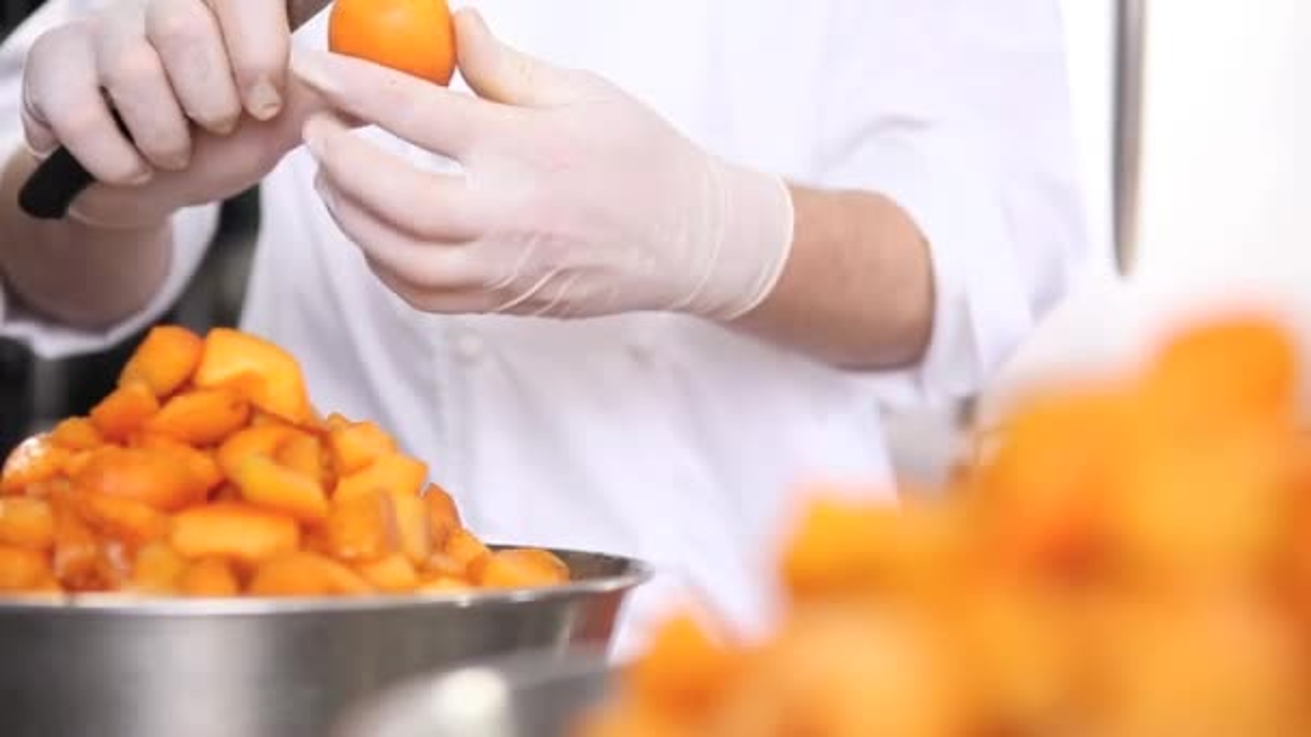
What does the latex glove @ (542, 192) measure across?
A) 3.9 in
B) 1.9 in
A
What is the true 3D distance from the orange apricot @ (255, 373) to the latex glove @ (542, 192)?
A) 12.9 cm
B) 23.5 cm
B
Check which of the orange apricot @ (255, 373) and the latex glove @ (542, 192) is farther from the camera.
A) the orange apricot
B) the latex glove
B
